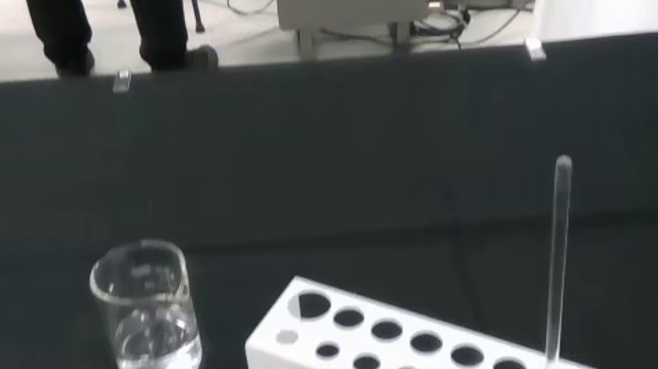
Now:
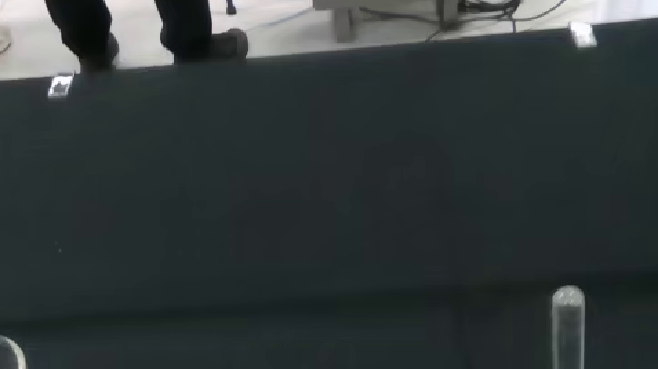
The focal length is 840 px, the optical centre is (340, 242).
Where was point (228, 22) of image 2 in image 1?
[198, 39]
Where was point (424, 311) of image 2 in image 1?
[433, 243]
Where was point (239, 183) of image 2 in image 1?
[281, 157]
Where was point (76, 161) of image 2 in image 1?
[148, 140]
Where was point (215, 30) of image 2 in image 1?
[189, 46]
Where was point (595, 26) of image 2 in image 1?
[542, 43]
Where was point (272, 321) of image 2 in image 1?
[322, 250]
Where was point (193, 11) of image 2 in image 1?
[172, 27]
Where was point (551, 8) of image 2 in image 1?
[491, 34]
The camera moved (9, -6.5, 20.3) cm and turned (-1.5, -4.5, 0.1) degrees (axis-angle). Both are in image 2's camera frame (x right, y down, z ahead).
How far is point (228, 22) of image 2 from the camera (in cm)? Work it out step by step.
Same point in image 1: (198, 39)
Lens distortion: small
Corrected for the turn = (198, 39) rotated by (1.5, 4.5, -0.1) degrees = (264, 18)
Disparity in x = 264 − 228 = 36 px
Pixels from centre = 264 − 340 = -76 px
Depth = (focal length × move right − pixels from centre × move ahead) ÷ disparity = (840 × 9 − (-76) × 20.3) ÷ 36 = (7560 − (-1542.8)) ÷ 36 = 9102.8 ÷ 36 = 252.9 cm
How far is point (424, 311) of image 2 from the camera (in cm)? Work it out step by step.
Same point in image 1: (433, 243)
Lens distortion: small
Corrected for the turn = (433, 243) rotated by (1.5, 4.5, -0.1) degrees = (501, 221)
Disparity in y = 221 − 311 = -90 px
Pixels from centre = 221 − 242 = -21 px
Depth = (focal length × move down − pixels from centre × move ahead) ÷ disparity = (840 × (-6.5) − (-21) × 20.3) ÷ (-90) = (-5460 − (-426.3)) ÷ (-90) = -5033.7 ÷ (-90) = 55.9 cm
